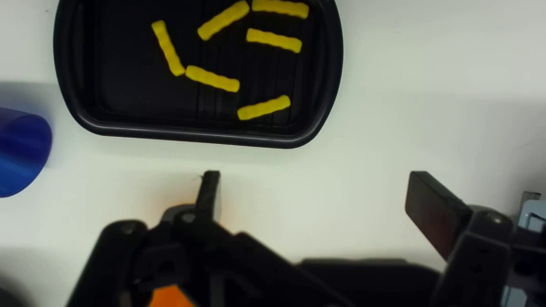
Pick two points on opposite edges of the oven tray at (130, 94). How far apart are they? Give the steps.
Physical span ≈ 26.2 cm
Edges: (53, 44), (342, 65)
Span in pixels = √((342 - 53)² + (65 - 44)²) = 290 px
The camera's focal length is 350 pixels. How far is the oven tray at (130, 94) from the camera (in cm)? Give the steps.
Depth = focal length · physical span / span in pixels = 350 · 26.2 / 290 = 31.6 cm
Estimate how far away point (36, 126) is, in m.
0.33
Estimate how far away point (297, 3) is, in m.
0.33
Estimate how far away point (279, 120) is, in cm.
35.4
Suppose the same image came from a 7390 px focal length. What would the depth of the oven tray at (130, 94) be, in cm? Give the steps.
Depth = focal length · physical span / span in pixels = 7390 · 26.2 / 290 = 667.6 cm
